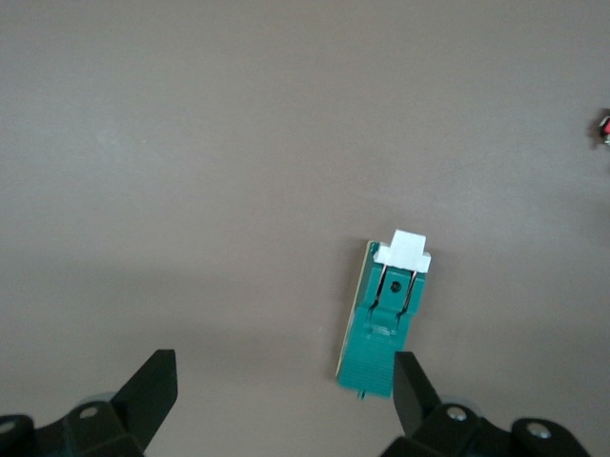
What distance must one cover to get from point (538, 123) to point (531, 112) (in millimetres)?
11

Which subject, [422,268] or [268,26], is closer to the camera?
[422,268]

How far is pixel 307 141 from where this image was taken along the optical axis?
32.0 centimetres

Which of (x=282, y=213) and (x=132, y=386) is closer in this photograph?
(x=132, y=386)

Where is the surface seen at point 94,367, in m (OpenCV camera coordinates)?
(-0.188, 0.119, 0.324)

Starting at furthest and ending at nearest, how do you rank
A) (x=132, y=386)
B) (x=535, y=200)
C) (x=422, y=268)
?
(x=535, y=200) → (x=422, y=268) → (x=132, y=386)

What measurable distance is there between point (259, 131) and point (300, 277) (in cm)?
13.2

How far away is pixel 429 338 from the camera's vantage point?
315mm

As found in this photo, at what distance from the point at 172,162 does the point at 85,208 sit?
0.089 m

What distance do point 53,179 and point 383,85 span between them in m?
0.304

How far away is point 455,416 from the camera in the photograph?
0.337 ft

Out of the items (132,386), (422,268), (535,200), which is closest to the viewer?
(132,386)

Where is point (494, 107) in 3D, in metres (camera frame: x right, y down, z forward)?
(0.160, -0.108, 0.315)

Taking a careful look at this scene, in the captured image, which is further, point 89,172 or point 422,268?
point 89,172

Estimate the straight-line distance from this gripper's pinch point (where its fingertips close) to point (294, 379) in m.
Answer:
0.167

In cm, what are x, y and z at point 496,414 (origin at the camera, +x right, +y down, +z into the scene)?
(16.0, 15.6, 31.2)

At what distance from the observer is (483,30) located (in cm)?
31.6

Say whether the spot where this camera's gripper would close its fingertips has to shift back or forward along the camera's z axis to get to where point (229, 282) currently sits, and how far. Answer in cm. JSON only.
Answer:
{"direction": "forward", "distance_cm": 15.7}

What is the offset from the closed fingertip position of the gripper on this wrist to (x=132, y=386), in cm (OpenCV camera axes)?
(-4.8, -1.1, -4.2)

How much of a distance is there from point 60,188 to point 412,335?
335 mm

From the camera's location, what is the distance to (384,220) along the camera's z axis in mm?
317

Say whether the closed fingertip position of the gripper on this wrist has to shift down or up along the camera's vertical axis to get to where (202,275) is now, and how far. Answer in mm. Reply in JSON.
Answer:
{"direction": "up", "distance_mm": 25}

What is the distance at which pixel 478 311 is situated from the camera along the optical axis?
314 mm

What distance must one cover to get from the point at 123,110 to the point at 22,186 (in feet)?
0.372

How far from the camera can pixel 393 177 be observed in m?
0.318

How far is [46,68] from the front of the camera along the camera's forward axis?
32.9cm

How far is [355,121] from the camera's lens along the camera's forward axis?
319 millimetres
